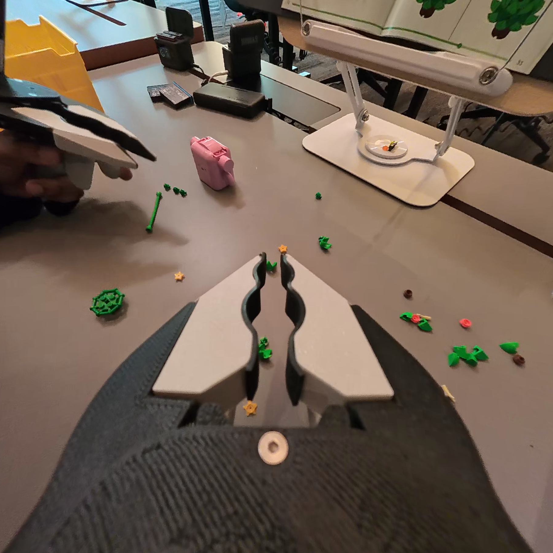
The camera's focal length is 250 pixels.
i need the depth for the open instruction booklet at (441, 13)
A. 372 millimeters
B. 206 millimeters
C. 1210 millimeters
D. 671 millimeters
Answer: B. 206 millimeters
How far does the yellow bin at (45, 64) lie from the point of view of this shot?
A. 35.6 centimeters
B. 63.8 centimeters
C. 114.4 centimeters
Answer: A. 35.6 centimeters
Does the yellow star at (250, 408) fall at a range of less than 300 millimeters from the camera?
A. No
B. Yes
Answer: B. Yes
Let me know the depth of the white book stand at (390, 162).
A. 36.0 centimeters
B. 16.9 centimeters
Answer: A. 36.0 centimeters
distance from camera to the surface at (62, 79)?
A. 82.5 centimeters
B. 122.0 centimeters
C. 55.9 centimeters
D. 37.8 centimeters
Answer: D. 37.8 centimeters
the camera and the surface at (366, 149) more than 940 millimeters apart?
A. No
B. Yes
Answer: A. No
